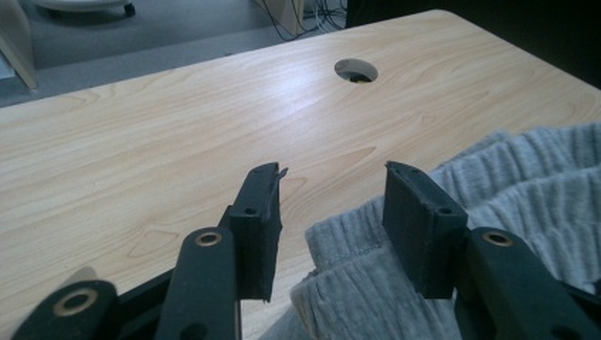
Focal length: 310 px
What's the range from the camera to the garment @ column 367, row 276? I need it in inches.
3.5 inches
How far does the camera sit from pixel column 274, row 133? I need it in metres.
0.269 metres
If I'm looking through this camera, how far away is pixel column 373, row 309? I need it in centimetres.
8.5 centimetres
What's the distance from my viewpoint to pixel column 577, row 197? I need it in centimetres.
11.4 centimetres
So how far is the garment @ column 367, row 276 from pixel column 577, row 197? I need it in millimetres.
90 millimetres
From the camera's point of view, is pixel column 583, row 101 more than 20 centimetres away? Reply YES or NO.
YES
